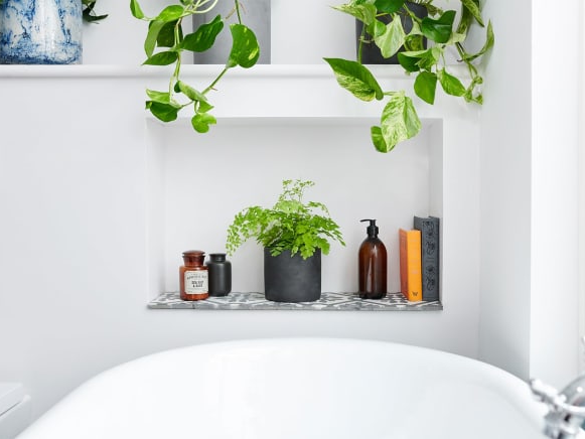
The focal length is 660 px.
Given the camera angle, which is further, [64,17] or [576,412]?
[64,17]

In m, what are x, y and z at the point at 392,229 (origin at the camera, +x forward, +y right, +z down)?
(1.95, 0.30, 0.03)

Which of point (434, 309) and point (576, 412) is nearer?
point (576, 412)

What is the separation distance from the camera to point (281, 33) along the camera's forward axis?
1906 millimetres

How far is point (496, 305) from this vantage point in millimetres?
1569

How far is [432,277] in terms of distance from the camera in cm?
179

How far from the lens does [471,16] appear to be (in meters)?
1.71

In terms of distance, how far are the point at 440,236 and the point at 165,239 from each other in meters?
0.80

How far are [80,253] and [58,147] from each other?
29 centimetres

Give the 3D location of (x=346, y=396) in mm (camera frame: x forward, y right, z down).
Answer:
(1459, 121, 393)

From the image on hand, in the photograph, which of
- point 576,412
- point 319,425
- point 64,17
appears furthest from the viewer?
point 64,17

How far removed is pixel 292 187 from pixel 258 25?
1.58 feet

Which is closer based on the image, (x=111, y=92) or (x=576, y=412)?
(x=576, y=412)

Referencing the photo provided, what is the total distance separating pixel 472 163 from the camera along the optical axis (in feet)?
5.66

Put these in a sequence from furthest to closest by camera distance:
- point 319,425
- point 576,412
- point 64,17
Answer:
point 64,17 → point 319,425 → point 576,412

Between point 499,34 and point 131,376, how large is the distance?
1.12 metres

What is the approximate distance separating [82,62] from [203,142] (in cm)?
41

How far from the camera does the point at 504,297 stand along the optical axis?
1.50 metres

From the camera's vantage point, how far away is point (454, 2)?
5.99 feet

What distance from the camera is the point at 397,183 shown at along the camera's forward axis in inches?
76.7

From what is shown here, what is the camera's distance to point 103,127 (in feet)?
5.72

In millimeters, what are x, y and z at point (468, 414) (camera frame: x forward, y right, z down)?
(1272, 341, 377)

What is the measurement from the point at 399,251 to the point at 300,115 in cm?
52
